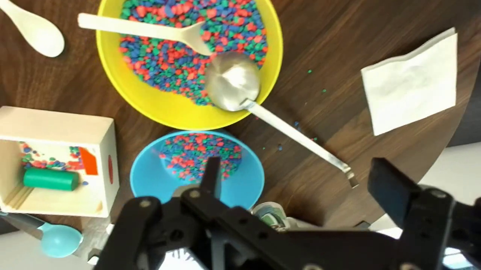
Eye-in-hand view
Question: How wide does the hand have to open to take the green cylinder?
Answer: About 2.9 cm across.

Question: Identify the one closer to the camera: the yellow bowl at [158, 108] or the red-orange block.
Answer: The yellow bowl is nearer the lens.

